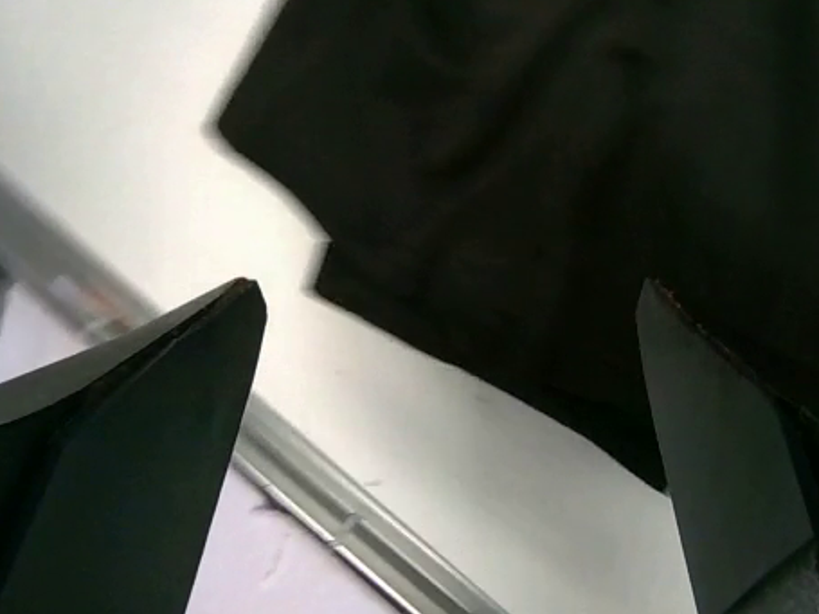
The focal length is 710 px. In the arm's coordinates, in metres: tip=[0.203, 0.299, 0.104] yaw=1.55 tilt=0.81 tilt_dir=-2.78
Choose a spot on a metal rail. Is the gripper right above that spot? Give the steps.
Metal rail: pixel (355, 524)
Spot straight below the gripper: (557, 237)
Error right in the picture ≈ -0.081 m
Error up in the picture ≈ -0.125 m
Picture right, in the arm's axes = (cos(yaw), sin(yaw)) = (cos(1.55), sin(1.55)) = (0.021, 1.000)
Picture up, in the arm's axes = (-sin(yaw), cos(yaw)) = (-1.000, 0.021)
Move = error right × picture right + error up × picture up = -0.081 × (0.021, 1.000) + (-0.125) × (-1.000, 0.021) = (0.123, -0.084) m
Goal = tip + move = (0.203, 0.299) + (0.123, -0.084) = (0.326, 0.215) m
Distance to move = √(0.123² + (-0.084)²) = 0.149 m
Lined up (within 0.02 m)? 0.149 ≥ 0.02, so no
